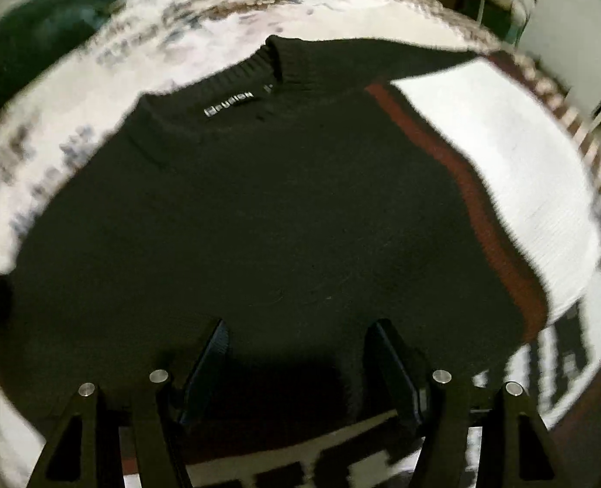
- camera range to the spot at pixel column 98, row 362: 9.7 cm.
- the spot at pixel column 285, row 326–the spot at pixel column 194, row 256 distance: 5.4 cm.
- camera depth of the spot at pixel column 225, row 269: 11.8 cm.
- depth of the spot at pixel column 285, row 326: 11.0 cm.
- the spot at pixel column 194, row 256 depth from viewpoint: 12.0 cm.
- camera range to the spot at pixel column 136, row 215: 12.4 cm.
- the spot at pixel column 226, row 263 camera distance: 11.9 cm.
